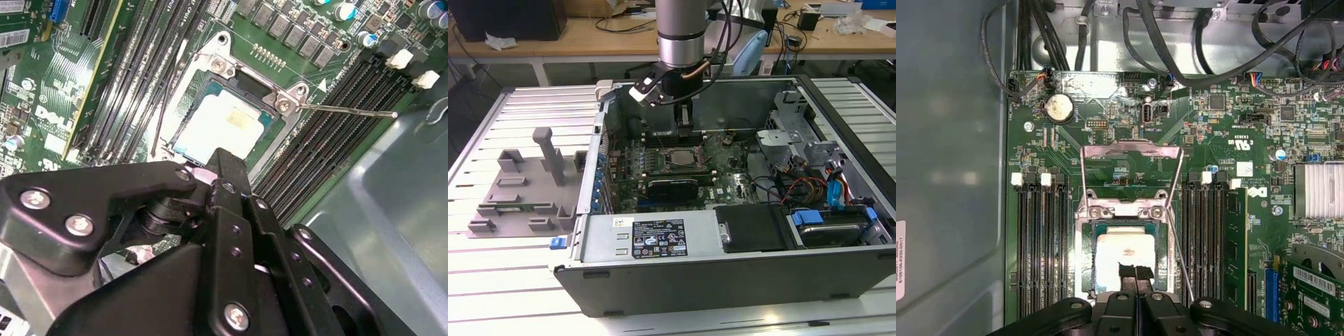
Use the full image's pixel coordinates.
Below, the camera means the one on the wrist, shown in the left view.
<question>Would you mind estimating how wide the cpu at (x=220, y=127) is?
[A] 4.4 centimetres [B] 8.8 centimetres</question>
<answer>A</answer>
